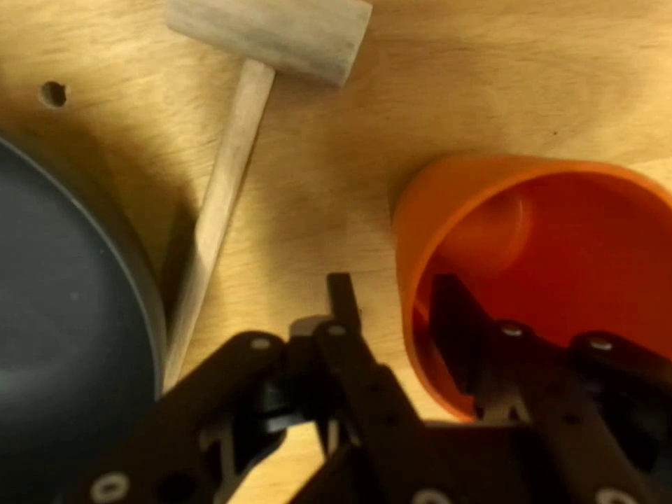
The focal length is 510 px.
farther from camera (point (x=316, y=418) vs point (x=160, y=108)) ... point (x=160, y=108)
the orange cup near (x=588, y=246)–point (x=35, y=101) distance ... 20.5 centimetres
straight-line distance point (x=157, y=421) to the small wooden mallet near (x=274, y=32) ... 12.2 centimetres
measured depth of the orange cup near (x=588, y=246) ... 17.7 centimetres
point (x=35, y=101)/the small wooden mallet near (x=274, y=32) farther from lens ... point (x=35, y=101)
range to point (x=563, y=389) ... 9.9 centimetres
